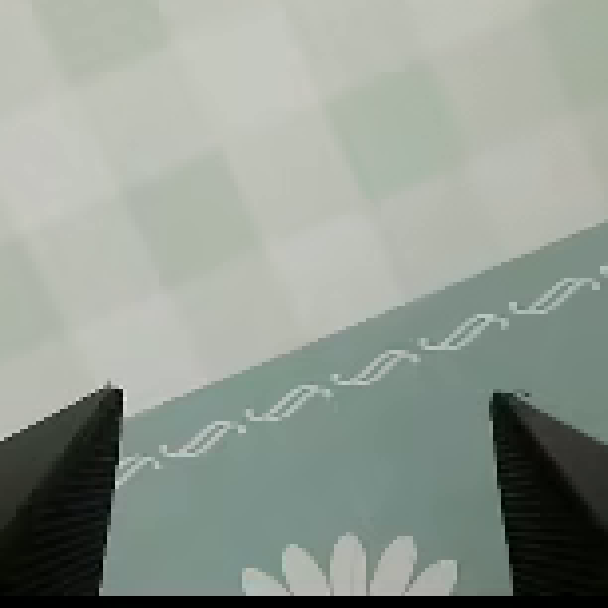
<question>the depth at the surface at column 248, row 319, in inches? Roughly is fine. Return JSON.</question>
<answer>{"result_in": 14}</answer>
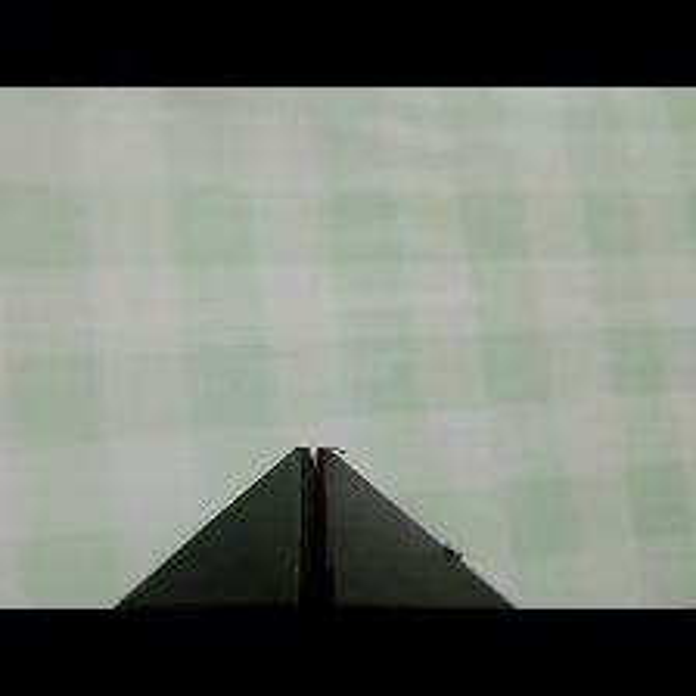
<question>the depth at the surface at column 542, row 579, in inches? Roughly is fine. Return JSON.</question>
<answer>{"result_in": 15}</answer>
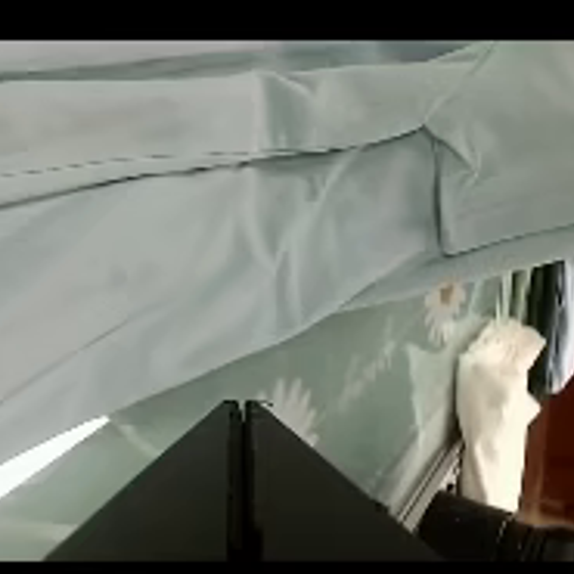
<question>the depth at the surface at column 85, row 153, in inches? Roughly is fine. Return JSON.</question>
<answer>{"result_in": 11}</answer>
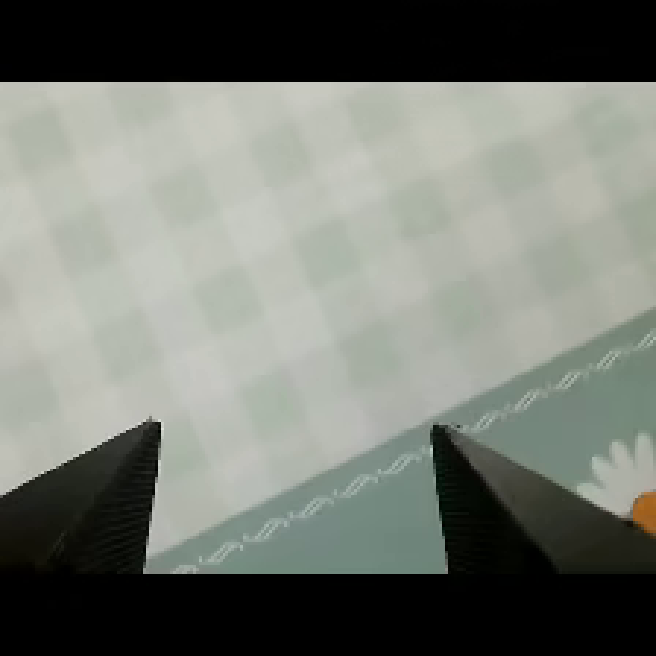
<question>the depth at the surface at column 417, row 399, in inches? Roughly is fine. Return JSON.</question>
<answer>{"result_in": 20}</answer>
